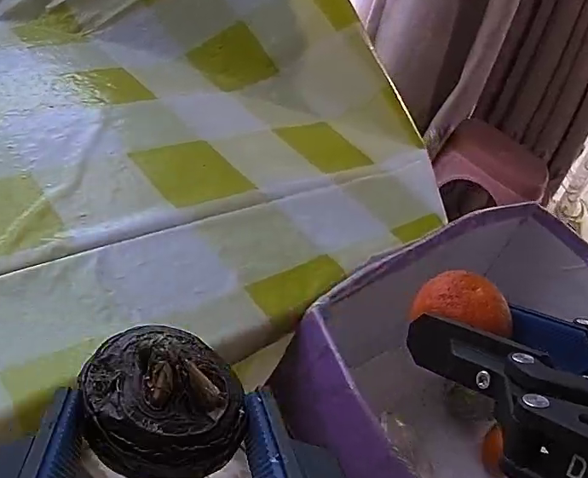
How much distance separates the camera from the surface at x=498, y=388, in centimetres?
Roughly 13.5 centimeters from the viewpoint.
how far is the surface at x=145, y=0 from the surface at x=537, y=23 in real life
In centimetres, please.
It's about 138.3 centimeters.
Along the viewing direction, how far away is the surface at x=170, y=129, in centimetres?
It's 31.8 centimeters away.
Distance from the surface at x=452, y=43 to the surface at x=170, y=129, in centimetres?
About 96.1 centimeters.
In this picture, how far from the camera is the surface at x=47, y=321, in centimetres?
About 18.1 centimeters.
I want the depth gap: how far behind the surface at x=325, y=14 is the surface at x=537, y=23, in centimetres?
Estimated 97.9 centimeters.
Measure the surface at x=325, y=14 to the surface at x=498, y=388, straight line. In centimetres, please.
Best guess: 34.1 centimeters.
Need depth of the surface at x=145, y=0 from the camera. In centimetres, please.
About 40.1 centimeters from the camera.
